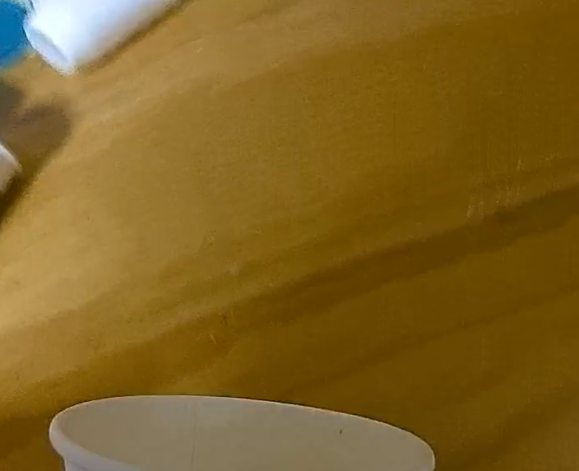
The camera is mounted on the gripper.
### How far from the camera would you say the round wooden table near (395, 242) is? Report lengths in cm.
19.4 cm

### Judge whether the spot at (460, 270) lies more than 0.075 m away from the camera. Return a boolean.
true

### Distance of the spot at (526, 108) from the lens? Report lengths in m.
0.224 m

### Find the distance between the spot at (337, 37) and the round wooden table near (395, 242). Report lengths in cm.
14.2 cm

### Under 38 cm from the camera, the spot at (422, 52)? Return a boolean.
true

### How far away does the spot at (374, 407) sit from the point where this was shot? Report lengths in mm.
160 mm

